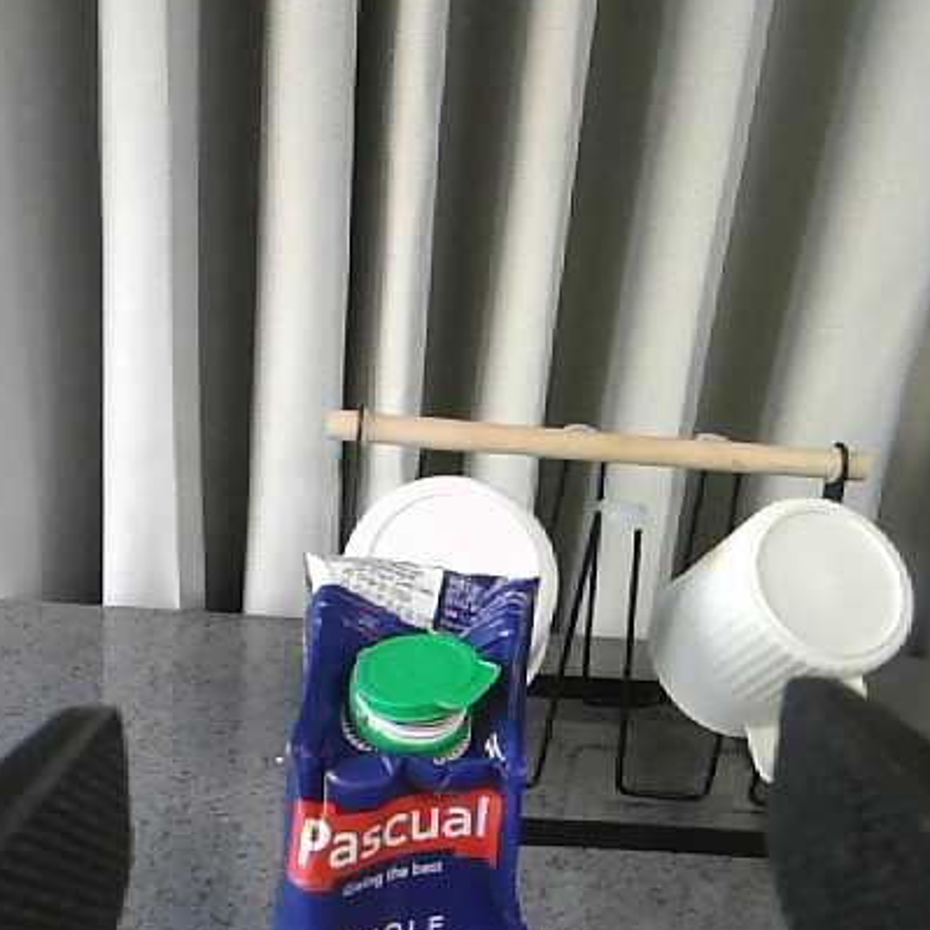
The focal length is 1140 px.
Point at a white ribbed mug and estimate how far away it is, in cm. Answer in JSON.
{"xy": [800, 593], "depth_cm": 45.7}
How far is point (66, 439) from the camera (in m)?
0.672
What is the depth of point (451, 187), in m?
0.623
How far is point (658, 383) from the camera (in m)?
0.658
